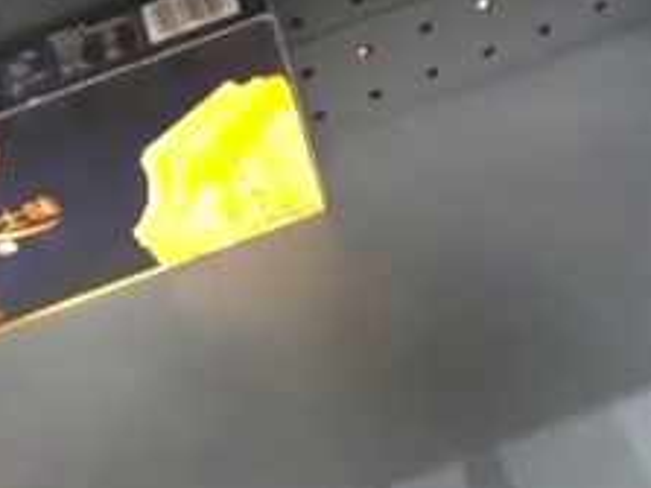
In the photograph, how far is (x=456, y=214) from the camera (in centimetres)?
37.6

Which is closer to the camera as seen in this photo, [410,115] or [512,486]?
[512,486]

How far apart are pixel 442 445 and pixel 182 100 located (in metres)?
0.142

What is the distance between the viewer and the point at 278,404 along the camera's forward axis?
0.339m

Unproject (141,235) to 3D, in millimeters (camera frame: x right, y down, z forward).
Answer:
(-70, -3, 364)

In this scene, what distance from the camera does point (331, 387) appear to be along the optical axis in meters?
0.340

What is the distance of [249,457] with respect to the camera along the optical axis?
328 mm

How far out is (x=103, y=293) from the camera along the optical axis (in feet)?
1.256

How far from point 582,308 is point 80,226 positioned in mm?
180

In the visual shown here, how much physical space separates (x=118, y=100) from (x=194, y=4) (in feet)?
0.130

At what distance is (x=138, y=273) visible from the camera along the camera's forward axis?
38.1 cm

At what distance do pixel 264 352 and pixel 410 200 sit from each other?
3.33 inches

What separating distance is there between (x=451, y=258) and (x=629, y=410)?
0.276 feet

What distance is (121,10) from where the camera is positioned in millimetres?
322

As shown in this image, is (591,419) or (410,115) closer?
(591,419)

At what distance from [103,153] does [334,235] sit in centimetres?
10.0

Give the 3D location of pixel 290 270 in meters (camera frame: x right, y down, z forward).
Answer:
(-0.014, 0.010, 0.374)

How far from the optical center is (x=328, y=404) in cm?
33.6

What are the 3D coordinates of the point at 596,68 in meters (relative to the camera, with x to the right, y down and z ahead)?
(0.110, -0.071, 0.409)

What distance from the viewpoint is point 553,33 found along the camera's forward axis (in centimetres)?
40.4
